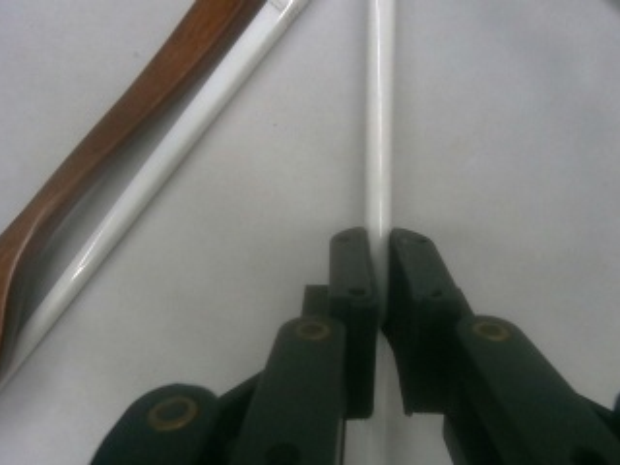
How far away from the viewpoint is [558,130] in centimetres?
10.6

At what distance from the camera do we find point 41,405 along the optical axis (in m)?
0.130

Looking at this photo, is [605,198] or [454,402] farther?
[605,198]

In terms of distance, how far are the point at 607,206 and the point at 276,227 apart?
3.50 inches

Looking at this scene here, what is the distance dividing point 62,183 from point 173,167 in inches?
1.12

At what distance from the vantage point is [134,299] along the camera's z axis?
12.5cm

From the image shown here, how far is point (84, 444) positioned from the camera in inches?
5.08

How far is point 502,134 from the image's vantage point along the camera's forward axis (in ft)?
0.355

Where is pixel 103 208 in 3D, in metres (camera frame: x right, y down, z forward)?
(-0.059, -0.007, 0.125)

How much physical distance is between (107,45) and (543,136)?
12.3 cm

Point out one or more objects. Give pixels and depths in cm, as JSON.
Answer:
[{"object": "white chopstick", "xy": [378, 117], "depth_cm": 11.2}, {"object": "brown wooden spoon", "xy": [55, 208], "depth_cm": 11.7}, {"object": "white table", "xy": [588, 165], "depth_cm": 10.5}]

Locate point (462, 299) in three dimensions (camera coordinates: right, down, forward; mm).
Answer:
(27, 12, 72)

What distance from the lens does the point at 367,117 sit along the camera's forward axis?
0.113 m

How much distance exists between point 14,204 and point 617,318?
0.173 metres

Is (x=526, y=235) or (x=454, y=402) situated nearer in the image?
(x=454, y=402)

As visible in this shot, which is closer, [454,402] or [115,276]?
[454,402]

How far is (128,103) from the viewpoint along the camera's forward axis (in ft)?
0.383

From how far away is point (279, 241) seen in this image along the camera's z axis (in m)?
0.118
